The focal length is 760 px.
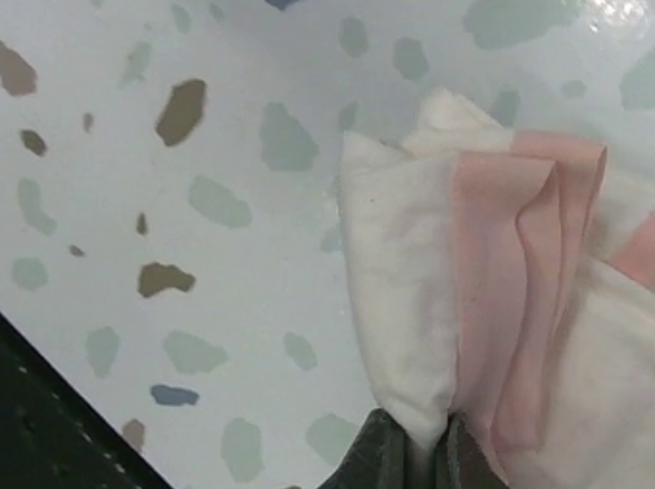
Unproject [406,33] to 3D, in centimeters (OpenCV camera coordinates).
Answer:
(2.0, -5.2, 19.3)

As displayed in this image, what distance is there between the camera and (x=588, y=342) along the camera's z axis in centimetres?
15.7

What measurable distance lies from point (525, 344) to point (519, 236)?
0.075 ft

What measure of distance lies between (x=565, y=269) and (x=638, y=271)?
24mm

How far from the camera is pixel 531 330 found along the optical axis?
0.145 metres

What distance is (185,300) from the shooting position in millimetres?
222

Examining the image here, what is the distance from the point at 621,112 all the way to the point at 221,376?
128 mm

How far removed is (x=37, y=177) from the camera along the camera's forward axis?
24.4 centimetres

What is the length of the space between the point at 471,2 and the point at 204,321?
0.111 meters

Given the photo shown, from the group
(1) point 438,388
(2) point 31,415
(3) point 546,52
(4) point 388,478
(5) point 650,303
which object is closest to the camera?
(4) point 388,478

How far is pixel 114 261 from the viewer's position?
233mm

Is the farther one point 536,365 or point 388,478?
point 536,365

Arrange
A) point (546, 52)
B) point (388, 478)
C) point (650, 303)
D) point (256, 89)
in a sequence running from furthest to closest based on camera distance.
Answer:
point (256, 89) > point (546, 52) > point (650, 303) > point (388, 478)

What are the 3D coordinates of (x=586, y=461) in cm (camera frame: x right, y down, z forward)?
(5.7, 4.8, 15.8)

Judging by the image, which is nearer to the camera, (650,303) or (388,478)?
(388,478)

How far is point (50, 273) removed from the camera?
0.797 ft

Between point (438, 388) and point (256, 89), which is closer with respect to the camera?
point (438, 388)

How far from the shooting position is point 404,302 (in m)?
0.133

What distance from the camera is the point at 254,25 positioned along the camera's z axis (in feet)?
0.692

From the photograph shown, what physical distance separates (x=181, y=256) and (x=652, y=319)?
0.130 m

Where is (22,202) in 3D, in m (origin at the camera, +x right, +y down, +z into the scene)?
(-0.092, -0.012, 0.247)

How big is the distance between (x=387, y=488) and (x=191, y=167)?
0.460ft

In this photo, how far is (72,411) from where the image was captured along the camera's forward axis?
0.240m
